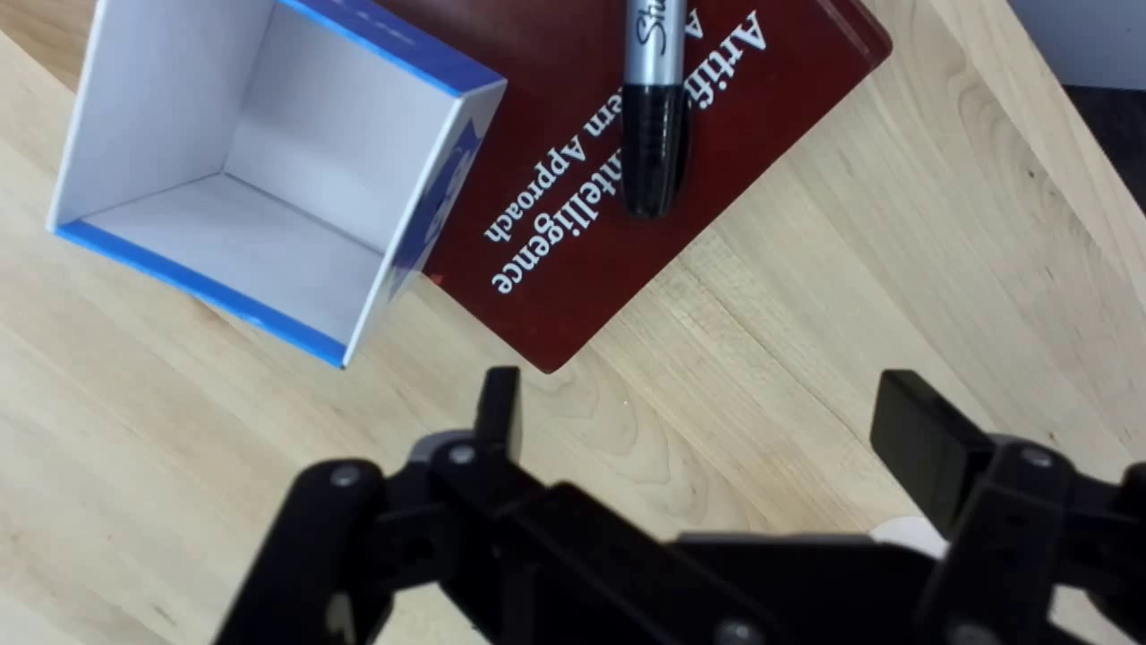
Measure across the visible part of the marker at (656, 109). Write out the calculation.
Real size ~ 2.4 cm
Endpoints: (621, 109), (688, 109)
Size in the image = 688 - 621 = 67 px
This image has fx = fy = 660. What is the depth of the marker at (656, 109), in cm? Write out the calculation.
Depth = focal length * real size / size in the image = 660 * 2.4 / 67 = 23.6 cm
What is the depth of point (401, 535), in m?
0.112
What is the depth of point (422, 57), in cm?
18.7
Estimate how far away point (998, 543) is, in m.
0.087
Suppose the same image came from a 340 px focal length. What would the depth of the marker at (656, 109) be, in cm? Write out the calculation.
Depth = focal length * real size / size in the image = 340 * 2.4 / 67 = 12.2 cm
